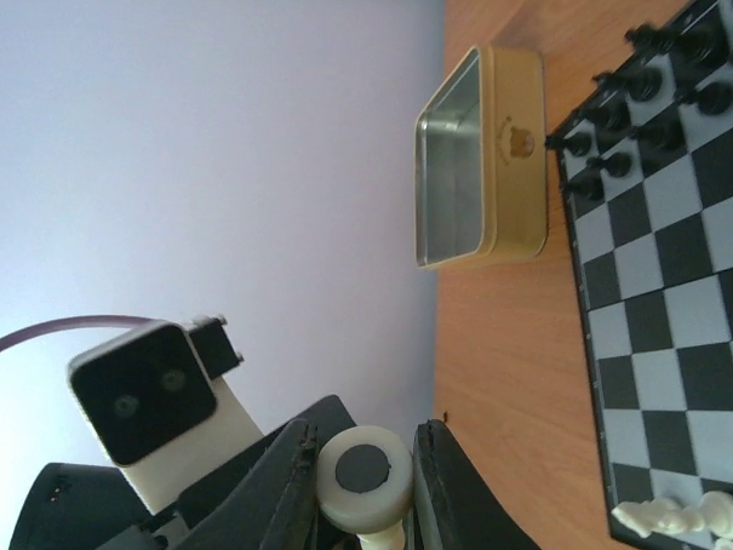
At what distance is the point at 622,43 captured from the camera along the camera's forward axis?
1.025ft

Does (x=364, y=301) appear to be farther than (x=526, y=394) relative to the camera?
Yes

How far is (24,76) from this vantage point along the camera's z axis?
59.1 centimetres

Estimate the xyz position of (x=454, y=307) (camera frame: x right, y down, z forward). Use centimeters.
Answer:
(10.8, 3.9, 58.3)

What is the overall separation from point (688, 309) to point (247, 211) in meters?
0.530

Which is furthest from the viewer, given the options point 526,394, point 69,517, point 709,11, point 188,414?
point 526,394

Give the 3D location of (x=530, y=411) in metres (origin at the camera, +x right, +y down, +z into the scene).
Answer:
(0.142, 0.119, 0.412)

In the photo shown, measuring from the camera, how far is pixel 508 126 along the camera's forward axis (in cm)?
39.3

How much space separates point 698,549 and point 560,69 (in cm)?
33.4

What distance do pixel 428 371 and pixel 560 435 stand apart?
1.088ft

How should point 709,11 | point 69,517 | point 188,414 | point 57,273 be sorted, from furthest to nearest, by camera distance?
point 57,273, point 709,11, point 69,517, point 188,414

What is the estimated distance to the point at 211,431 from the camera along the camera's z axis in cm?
17.1

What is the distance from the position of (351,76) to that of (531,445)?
1.739ft

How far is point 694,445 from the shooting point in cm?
23.4

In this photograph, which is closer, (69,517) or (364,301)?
(69,517)

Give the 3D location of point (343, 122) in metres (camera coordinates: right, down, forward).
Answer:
(-0.033, -0.215, 0.671)

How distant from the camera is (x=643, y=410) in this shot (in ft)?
0.874

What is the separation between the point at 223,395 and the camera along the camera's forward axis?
0.588ft

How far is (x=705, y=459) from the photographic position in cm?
22.8

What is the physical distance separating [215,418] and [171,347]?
1.21 inches

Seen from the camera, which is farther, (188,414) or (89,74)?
(89,74)

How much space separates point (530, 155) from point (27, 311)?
61.6cm

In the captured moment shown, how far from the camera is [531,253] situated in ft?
1.324
